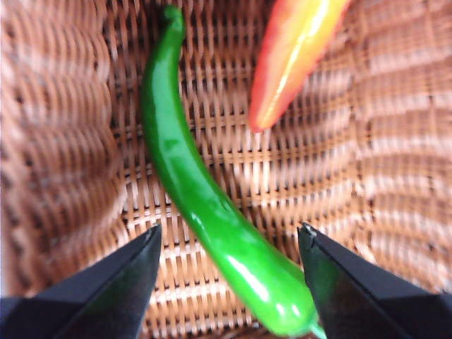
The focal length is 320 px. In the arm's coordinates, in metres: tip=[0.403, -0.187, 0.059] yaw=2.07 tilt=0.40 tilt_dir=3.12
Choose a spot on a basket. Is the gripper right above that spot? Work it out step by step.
Basket: pixel (63, 141)
Spot straight below the gripper: (225, 228)
Offset right in the image ~ -0.065 m
Offset up in the image ~ 0.039 m
Image right, in the arm's axes = (cos(yaw), sin(yaw)) = (cos(2.07), sin(2.07)) = (-0.479, 0.878)
Image up, in the arm's axes = (-sin(yaw), cos(yaw)) = (-0.878, -0.479)
Move = offset right * image right + offset up * image up = -0.065 * (-0.479, 0.878) + 0.039 * (-0.878, -0.479) = (-0.003, -0.076) m
New position = tip + move = (0.403, -0.187) + (-0.003, -0.076) = (0.400, -0.263) m
Distance to move = sqrt((-0.003)**2 + (-0.076)**2) = 0.076 m
Lined up (within 0.02 m)? 0.076 >= 0.02, so no
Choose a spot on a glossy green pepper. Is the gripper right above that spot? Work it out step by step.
Glossy green pepper: pixel (205, 205)
Spot straight below the gripper: (225, 228)
Offset right in the image ~ -0.009 m
Offset up in the image ~ 0.011 m
Image right, in the arm's axes = (cos(yaw), sin(yaw)) = (cos(2.07), sin(2.07)) = (-0.479, 0.878)
Image up, in the arm's axes = (-sin(yaw), cos(yaw)) = (-0.878, -0.479)
Move = offset right * image right + offset up * image up = -0.009 * (-0.479, 0.878) + 0.011 * (-0.878, -0.479) = (-0.005, -0.013) m
New position = tip + move = (0.403, -0.187) + (-0.005, -0.013) = (0.398, -0.200) m
Distance to move = sqrt((-0.005)**2 + (-0.013)**2) = 0.014 m
Lined up (within 0.02 m)? 0.014 < 0.02, so yes
